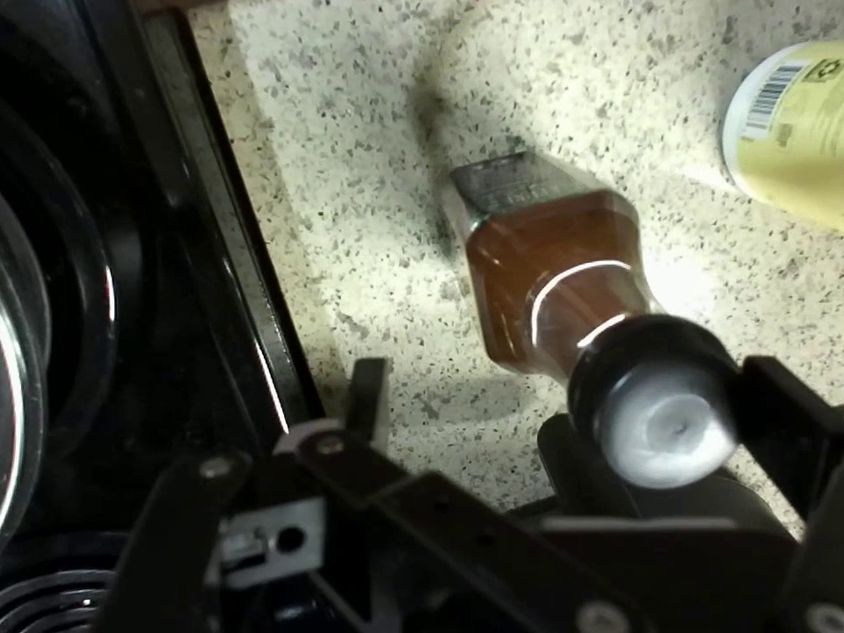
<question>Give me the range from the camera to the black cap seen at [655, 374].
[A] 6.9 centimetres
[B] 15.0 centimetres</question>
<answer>[B] 15.0 centimetres</answer>
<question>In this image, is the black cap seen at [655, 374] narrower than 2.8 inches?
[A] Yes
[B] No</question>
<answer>[A] Yes</answer>
